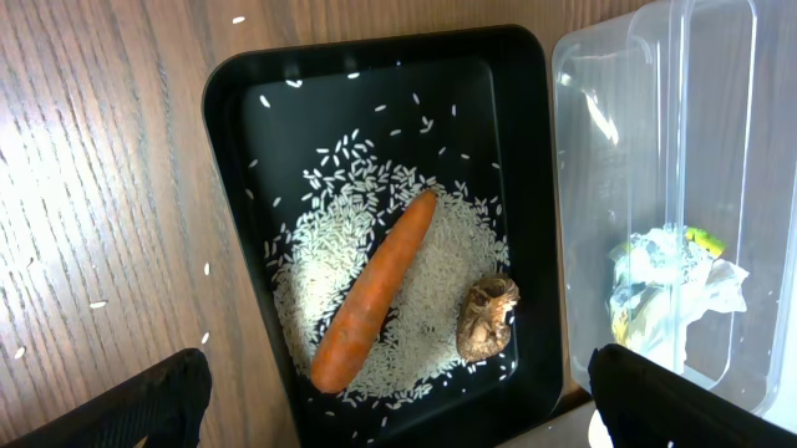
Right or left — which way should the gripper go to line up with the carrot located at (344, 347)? Left.
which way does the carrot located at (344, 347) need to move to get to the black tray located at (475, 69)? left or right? Right.
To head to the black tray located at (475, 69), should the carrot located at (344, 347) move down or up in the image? Up.
